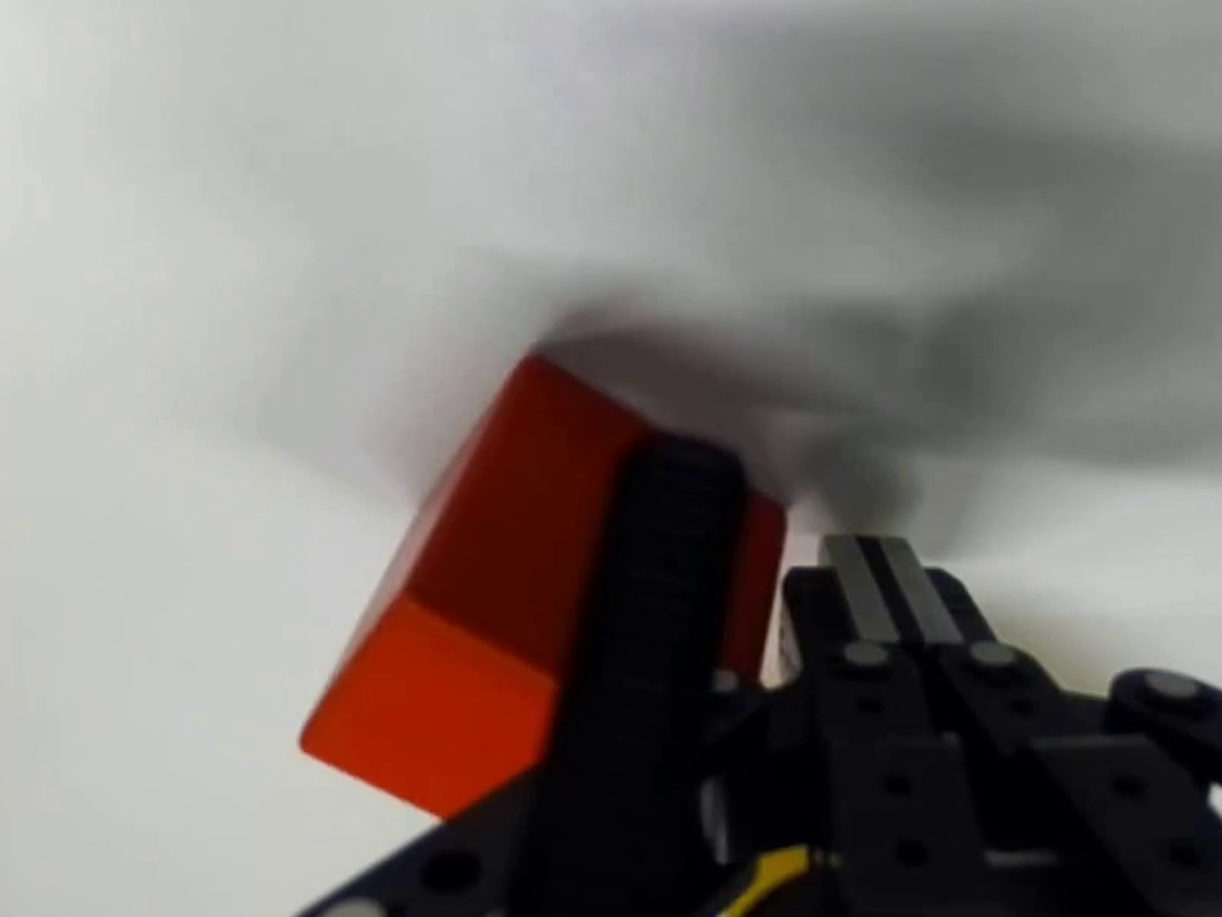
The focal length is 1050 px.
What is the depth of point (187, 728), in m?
0.28
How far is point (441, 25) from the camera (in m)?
0.13
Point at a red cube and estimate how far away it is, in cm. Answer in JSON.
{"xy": [446, 703], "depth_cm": 14.3}
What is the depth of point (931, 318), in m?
0.14
